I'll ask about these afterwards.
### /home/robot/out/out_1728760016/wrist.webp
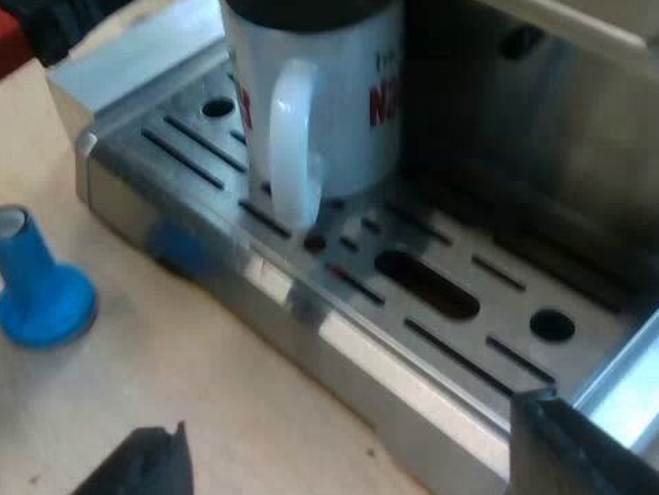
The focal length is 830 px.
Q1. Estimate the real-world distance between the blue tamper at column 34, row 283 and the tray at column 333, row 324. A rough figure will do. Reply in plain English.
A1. 155 millimetres

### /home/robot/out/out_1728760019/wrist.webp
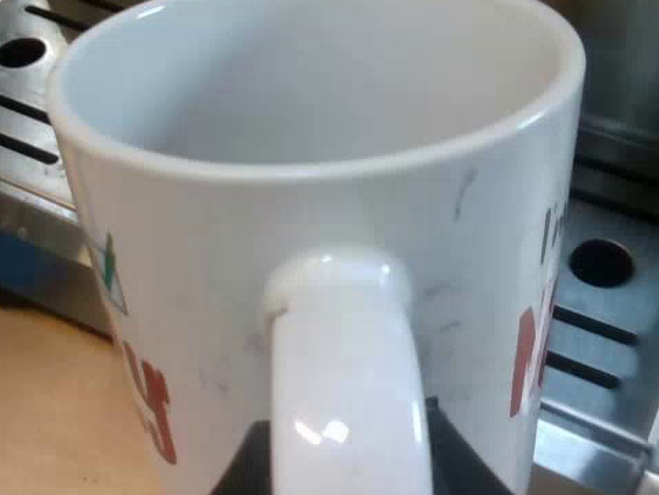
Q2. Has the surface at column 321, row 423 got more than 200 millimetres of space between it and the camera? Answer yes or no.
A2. No

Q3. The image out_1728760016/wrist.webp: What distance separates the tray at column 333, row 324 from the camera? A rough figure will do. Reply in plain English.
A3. Around 368 millimetres.

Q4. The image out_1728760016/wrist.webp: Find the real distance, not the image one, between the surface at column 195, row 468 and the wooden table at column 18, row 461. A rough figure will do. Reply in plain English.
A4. 84 millimetres or so.

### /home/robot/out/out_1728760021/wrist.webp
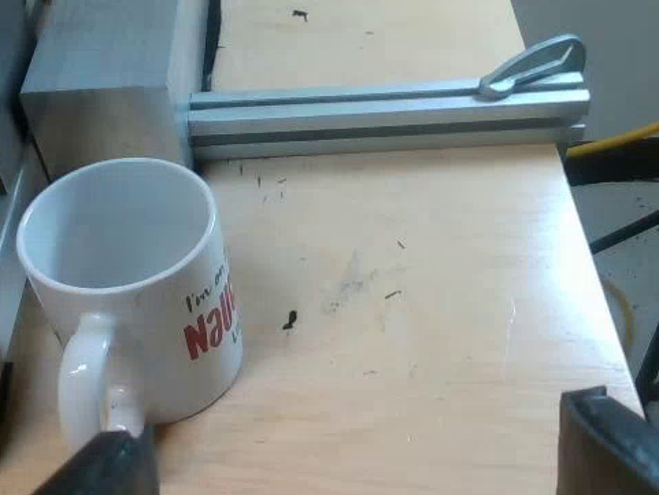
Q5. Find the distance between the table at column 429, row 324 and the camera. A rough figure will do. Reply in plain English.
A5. It's 426 millimetres away.

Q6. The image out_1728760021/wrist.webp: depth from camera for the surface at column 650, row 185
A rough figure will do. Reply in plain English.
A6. Roughly 1671 millimetres.

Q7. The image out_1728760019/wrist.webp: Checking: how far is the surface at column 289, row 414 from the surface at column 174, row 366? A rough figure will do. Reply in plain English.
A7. Straight line: 45 millimetres.

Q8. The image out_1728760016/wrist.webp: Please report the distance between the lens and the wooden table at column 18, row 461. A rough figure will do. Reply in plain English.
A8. Its depth is about 391 millimetres.

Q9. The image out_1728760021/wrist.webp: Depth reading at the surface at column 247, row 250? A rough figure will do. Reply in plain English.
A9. The camera is 468 millimetres from the surface at column 247, row 250.

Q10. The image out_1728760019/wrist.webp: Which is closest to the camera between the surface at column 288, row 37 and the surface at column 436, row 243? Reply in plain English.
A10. The surface at column 436, row 243 is closer to the camera.

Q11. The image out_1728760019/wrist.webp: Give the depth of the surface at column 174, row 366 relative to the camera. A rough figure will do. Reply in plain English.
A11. It's about 128 millimetres away.

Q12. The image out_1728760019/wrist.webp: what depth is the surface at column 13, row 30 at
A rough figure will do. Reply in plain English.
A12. Depth: 325 millimetres.

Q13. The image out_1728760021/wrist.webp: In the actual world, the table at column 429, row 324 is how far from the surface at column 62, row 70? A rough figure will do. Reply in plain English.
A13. Around 235 millimetres.

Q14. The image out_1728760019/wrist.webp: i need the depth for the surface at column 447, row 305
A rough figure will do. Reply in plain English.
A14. About 120 millimetres.

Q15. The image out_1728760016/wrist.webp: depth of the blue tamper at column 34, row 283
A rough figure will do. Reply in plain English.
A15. Roughly 415 millimetres from the viewpoint.

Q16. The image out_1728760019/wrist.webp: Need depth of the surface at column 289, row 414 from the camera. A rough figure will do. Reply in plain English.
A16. I'd say 87 millimetres.

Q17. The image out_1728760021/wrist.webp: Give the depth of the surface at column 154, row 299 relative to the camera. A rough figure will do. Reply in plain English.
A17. 331 millimetres from the camera.

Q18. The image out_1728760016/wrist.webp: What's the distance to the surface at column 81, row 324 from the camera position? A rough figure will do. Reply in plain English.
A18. The surface at column 81, row 324 sits about 435 millimetres away.

